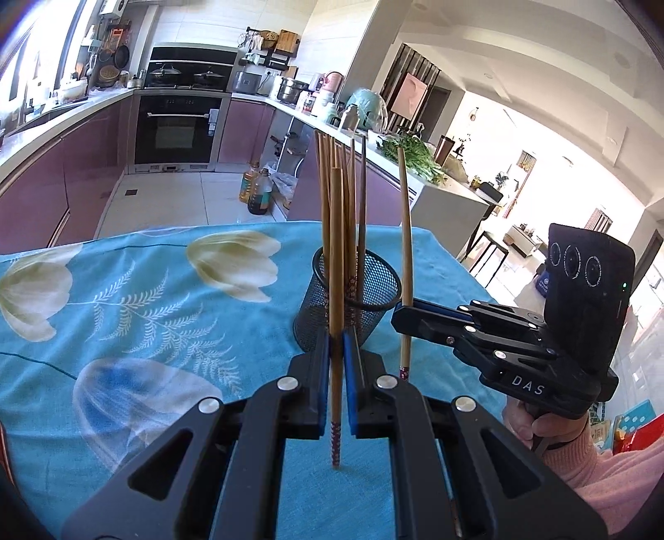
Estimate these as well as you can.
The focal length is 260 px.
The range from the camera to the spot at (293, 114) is 146 cm.
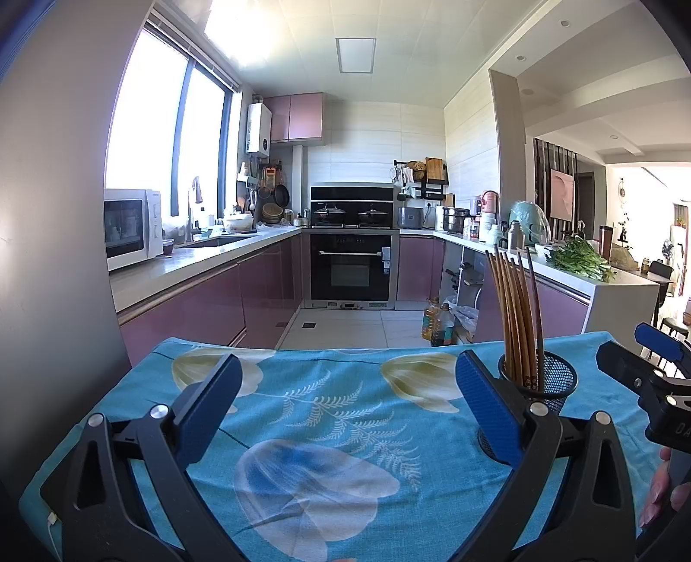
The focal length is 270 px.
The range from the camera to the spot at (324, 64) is 175 cm.
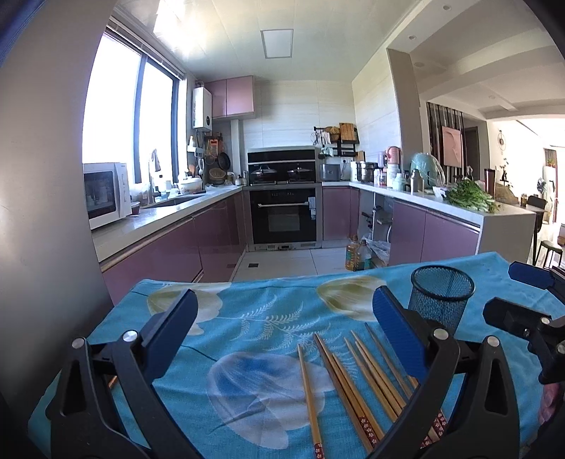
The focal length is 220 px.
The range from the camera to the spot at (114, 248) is 48 cm.
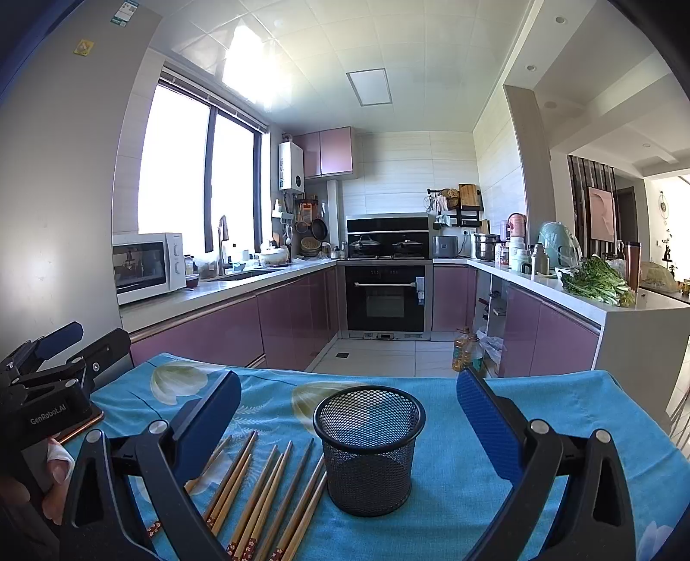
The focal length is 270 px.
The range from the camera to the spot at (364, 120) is 233 cm.
